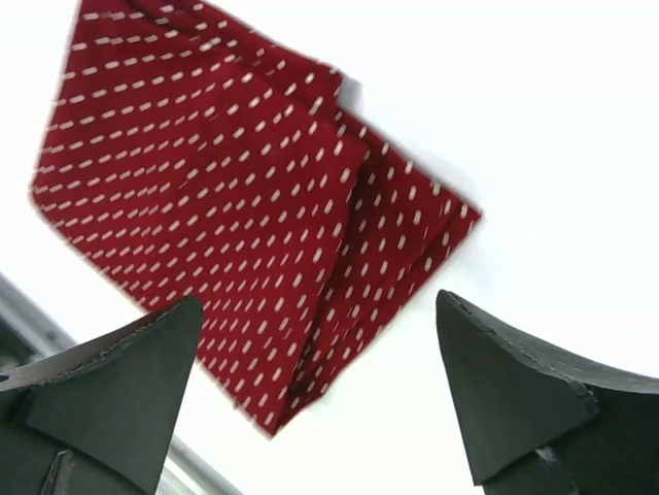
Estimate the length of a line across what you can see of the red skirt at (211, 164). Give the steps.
Physical span ≈ 24.8 cm
Edge pixels: (74, 31), (381, 329)
Apparent span = √((381 - 74)² + (329 - 31)²) = 428 px
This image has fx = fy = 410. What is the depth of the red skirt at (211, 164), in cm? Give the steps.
Depth = focal length · physical span / apparent span = 410 · 24.8 / 428 = 23.8 cm
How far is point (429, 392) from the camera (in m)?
0.246
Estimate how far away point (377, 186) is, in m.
0.208
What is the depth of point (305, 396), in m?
0.268
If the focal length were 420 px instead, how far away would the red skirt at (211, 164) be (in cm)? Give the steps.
Depth = focal length · physical span / apparent span = 420 · 24.8 / 428 = 24.3 cm
